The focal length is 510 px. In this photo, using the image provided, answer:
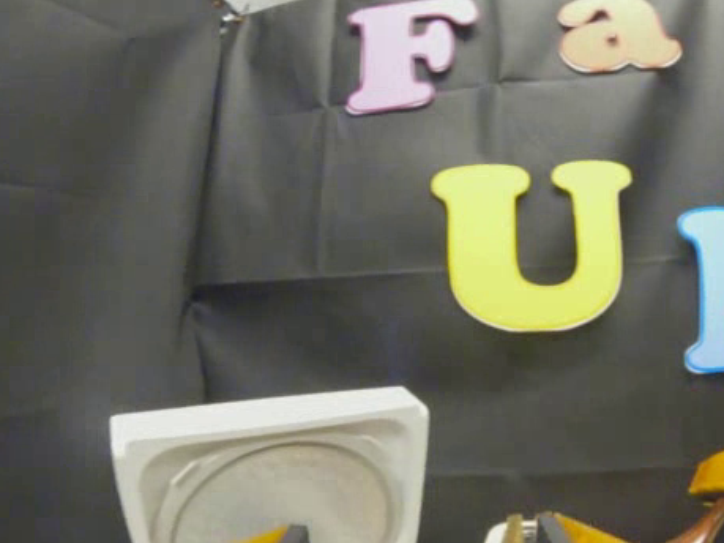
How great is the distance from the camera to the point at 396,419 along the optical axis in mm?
405

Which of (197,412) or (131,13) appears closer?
(197,412)

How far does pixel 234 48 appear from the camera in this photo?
1221 millimetres

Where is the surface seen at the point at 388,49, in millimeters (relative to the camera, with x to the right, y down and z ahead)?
(50, -594, 1082)

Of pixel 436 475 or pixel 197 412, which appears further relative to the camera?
pixel 436 475

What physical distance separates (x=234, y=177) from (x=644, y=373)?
3.169ft

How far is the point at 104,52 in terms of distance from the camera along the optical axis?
88.1cm

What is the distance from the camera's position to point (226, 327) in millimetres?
1033

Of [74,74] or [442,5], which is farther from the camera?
[442,5]

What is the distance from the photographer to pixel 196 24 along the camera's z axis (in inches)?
45.04

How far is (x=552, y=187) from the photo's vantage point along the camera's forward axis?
883 mm

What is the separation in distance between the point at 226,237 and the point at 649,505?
1.049 metres

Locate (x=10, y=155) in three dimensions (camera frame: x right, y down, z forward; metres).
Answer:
(-0.611, -0.238, 0.695)

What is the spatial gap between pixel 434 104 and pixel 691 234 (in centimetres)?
59.4

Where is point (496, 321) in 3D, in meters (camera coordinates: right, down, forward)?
(0.237, 0.099, 0.864)

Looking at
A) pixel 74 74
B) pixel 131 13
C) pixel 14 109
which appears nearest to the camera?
pixel 14 109

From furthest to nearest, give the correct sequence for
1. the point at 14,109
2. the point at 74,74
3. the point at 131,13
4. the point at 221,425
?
the point at 131,13
the point at 74,74
the point at 14,109
the point at 221,425

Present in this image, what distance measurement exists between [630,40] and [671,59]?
0.101 metres

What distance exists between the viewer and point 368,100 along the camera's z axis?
3.509 ft

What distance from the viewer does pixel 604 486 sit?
0.747m

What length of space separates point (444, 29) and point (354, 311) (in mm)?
759

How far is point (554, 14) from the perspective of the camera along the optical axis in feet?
3.120

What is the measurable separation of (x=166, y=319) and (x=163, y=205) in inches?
10.70
